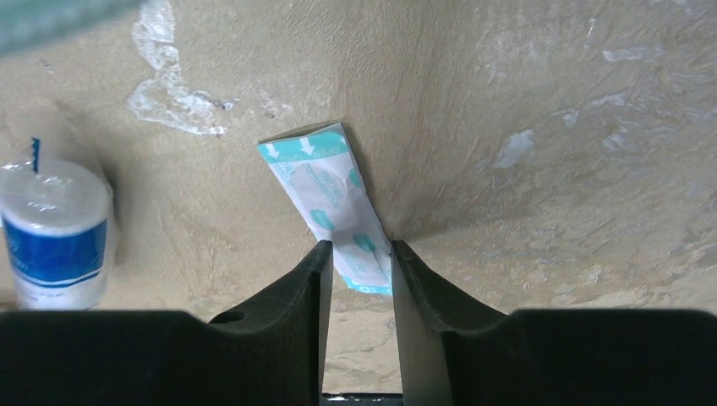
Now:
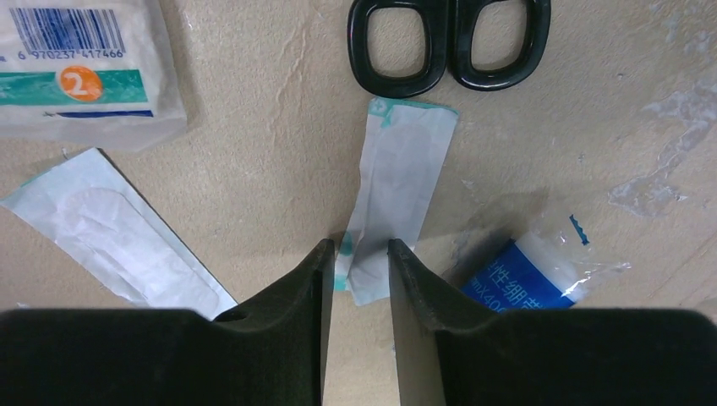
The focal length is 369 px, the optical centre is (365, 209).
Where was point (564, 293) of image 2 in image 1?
[17, 226]
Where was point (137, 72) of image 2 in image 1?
out of view
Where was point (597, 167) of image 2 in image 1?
[77, 74]
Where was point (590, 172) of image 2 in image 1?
[76, 81]
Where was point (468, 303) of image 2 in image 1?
on the gripper
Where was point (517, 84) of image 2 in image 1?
out of view
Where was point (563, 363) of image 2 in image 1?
on the gripper
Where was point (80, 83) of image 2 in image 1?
out of view
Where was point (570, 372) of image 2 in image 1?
on the gripper
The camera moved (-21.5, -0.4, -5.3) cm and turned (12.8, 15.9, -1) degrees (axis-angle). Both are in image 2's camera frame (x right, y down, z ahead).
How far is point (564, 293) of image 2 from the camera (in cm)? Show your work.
Same point in image 1: (17, 226)
Lens distortion: small
Corrected for the turn = (17, 226) rotated by (-12.8, -15.9, 1) degrees = (-282, 328)
Disparity in x = -282 - 564 = -846 px
Pixels from centre = -282 - 365 = -647 px
Depth = (focal length · move right - pixels from centre · move ahead) / disparity = (369 · (-21.5) - (-647) · (-5.3)) / (-846) = (-7933.5 - 3429.1) / (-846) = -11362.6 / (-846) = 13.4 cm
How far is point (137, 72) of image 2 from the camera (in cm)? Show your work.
Same point in image 1: out of view, so can't triangulate
Estimated depth ≈ 10.3 cm
